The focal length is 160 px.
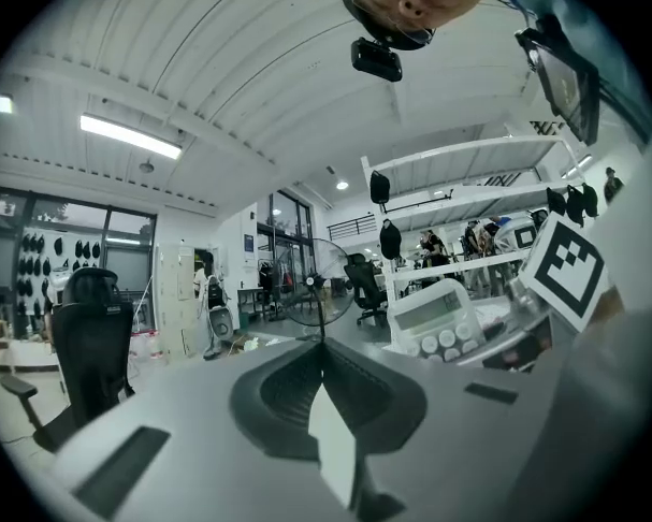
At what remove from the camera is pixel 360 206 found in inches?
284.72

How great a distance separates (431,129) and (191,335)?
4.486 m

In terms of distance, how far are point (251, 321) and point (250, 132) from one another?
140.82 inches

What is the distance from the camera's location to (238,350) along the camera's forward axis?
1.993m

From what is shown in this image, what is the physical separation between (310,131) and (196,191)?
2.341 meters

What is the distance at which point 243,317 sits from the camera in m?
2.865

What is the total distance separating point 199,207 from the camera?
2.726 m

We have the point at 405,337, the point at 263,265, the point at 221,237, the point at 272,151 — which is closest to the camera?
the point at 405,337

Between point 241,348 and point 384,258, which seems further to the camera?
point 241,348

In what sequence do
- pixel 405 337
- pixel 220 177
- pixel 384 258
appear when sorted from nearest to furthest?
pixel 405 337
pixel 384 258
pixel 220 177

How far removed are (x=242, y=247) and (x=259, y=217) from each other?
4.998ft

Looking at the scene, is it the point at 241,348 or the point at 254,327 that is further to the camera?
the point at 254,327

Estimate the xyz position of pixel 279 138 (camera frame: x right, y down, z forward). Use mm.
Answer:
(-588, -1597, 1754)

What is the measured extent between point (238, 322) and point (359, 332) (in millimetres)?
2278

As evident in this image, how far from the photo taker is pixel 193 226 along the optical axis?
2659 mm

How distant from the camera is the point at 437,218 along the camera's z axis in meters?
1.204

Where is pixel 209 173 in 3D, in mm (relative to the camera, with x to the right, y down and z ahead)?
(-1841, -1407, 2057)

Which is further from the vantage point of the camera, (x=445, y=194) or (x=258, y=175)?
(x=445, y=194)

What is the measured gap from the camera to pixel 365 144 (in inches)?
69.25

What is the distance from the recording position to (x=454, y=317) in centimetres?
13.9

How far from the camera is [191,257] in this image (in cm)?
228.4

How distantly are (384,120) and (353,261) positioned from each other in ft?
6.280

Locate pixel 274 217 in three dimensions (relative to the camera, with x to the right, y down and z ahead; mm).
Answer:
(-1805, -1535, 5418)
